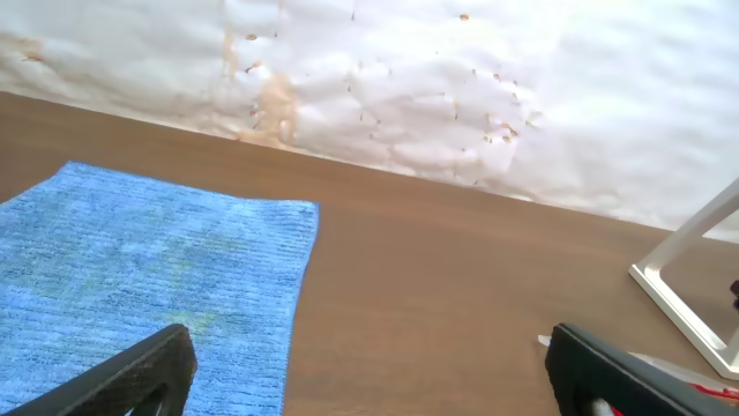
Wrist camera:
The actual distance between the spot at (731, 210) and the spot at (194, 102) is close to 704mm.
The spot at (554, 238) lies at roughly 546mm from the camera.
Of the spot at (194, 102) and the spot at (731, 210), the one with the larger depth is the spot at (194, 102).
